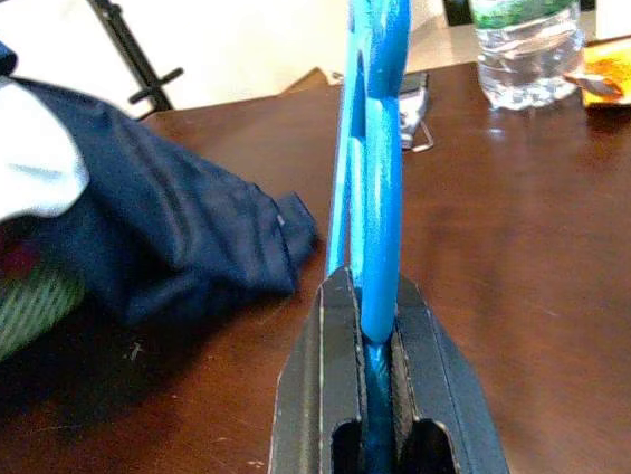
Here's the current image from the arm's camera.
Which is the closer of the two, the surface at (295, 200) or the surface at (383, 200)? -> The surface at (383, 200)
Out of the surface at (361, 297) and the surface at (572, 125), which one is the farther away? -> The surface at (572, 125)
Compare the surface at (241, 416) with the surface at (209, 196): which one is closer to the camera? -> The surface at (241, 416)
